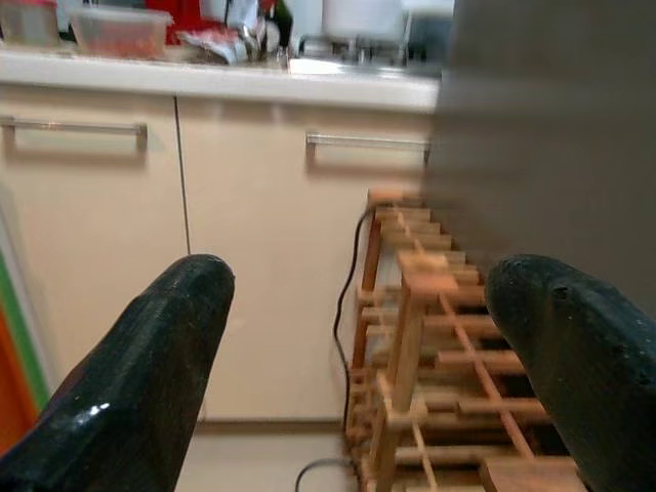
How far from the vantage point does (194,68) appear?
0.572 meters

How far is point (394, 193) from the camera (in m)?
0.654

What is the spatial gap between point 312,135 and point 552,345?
0.565 m

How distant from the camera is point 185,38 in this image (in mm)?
625

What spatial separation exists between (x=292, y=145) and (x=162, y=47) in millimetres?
235

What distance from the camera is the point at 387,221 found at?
59.5cm

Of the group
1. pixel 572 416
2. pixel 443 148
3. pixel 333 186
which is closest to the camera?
pixel 572 416

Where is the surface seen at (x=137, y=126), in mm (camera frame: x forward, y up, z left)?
(598, 168, 276)

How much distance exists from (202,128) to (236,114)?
0.055 metres

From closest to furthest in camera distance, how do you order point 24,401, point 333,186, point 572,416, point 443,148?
point 572,416, point 443,148, point 333,186, point 24,401

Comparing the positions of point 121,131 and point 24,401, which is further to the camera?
point 24,401

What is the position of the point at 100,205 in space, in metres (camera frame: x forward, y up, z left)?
(0.647, 0.058, 0.357)

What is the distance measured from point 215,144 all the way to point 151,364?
596 mm

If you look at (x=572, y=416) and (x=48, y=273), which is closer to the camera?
(x=572, y=416)

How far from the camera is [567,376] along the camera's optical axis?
0.250 feet

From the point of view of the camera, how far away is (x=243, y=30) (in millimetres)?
676

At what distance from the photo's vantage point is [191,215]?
66.1 centimetres

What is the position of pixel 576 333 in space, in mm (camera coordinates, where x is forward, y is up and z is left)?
(72, -16, -44)

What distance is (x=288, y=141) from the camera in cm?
61.8

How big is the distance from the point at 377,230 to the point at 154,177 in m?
0.355

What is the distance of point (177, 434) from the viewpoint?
7.1cm

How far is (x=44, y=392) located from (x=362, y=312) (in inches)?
25.65
